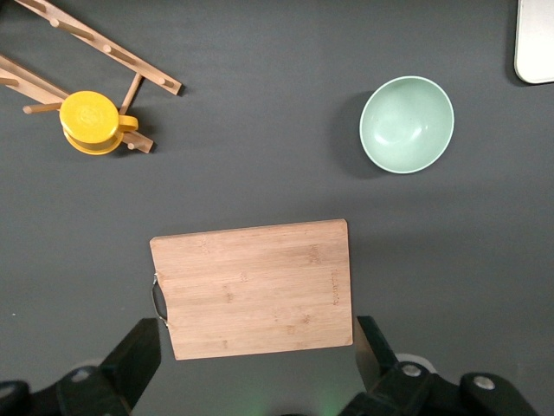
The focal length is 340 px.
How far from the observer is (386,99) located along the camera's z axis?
1.628 ft

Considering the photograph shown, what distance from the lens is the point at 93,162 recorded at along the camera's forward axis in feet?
1.766

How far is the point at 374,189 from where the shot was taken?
1.803 feet

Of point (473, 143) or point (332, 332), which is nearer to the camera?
point (473, 143)

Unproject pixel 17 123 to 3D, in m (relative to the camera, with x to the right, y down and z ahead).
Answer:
(-0.411, -0.138, 0.523)

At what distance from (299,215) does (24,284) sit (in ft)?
1.652

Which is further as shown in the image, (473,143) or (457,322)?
(457,322)

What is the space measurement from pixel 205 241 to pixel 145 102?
0.237 metres

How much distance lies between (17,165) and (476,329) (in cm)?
84.6

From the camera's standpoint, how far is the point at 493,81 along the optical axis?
508 mm

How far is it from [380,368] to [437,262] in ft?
1.729

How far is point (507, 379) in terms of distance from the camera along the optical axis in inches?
25.26

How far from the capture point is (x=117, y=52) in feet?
1.392

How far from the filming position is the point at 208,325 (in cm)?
60.0

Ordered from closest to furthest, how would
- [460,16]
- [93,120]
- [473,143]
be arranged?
[93,120] < [460,16] < [473,143]

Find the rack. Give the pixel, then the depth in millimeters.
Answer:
[129,65], 466 millimeters

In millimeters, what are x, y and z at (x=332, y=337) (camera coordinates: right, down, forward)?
(96, 228, 607)

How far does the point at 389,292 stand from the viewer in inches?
23.49
